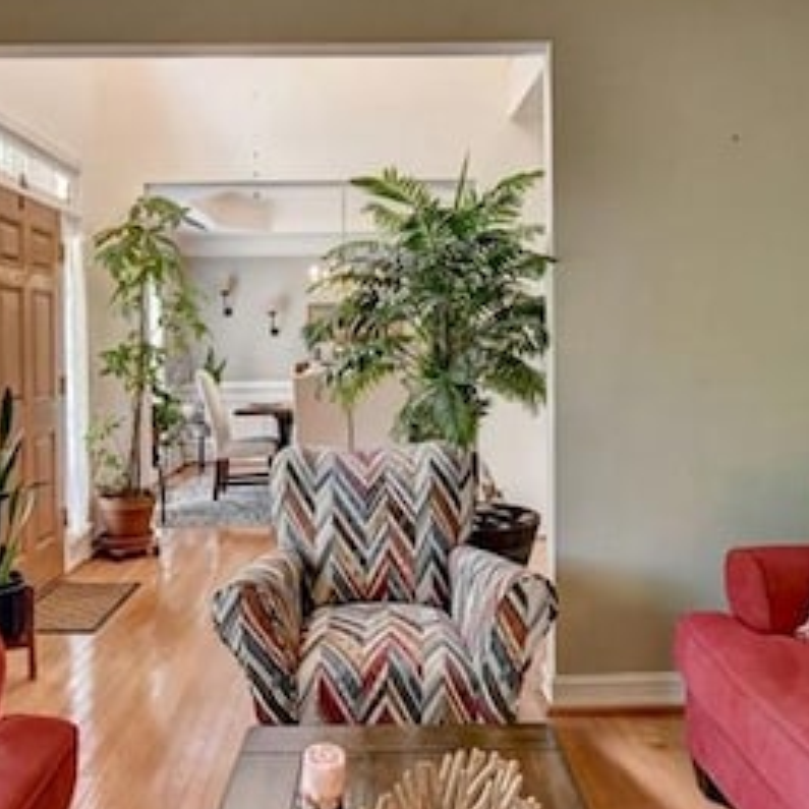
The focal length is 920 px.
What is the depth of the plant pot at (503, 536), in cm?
347.3
